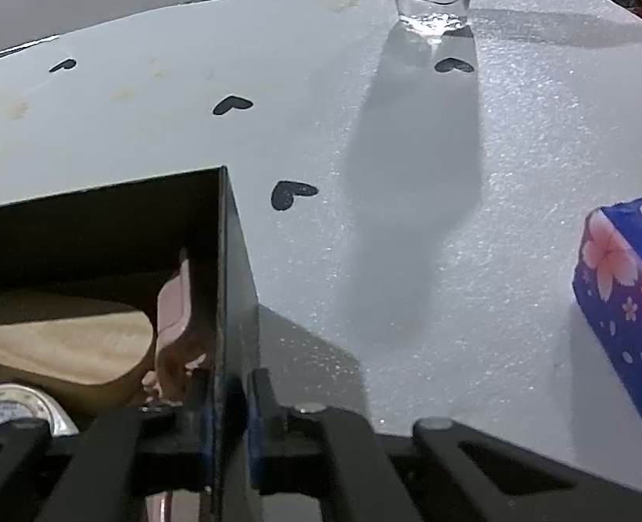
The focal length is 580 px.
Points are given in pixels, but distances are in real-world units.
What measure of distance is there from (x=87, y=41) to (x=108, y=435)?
0.551 meters

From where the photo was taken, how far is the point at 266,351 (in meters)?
0.226

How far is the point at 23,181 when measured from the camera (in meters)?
0.344

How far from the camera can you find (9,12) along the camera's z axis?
1127 millimetres

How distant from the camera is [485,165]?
0.301 m

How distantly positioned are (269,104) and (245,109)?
0.054 feet

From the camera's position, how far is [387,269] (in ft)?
0.826

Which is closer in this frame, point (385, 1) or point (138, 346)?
point (138, 346)

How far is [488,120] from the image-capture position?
0.334 meters

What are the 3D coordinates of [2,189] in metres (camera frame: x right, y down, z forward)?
(-0.207, -0.047, 0.338)

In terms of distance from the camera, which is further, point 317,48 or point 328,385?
point 317,48

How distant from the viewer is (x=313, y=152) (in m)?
0.326

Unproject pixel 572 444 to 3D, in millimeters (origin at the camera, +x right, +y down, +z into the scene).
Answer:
(88, 63, 181)

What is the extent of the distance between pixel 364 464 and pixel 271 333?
16.0 cm

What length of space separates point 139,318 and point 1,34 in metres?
1.290

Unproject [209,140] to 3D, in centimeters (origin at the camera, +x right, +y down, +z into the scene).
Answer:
(-6.8, -7.4, 34.9)

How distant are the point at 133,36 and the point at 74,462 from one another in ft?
1.730

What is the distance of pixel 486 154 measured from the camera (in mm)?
309

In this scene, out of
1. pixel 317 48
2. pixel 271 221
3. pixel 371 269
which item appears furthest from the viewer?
pixel 317 48

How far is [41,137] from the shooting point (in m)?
0.385

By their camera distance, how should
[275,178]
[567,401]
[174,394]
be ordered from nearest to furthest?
[174,394] → [567,401] → [275,178]

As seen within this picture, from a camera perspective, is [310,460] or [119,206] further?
[119,206]

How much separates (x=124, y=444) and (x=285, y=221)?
0.209 metres
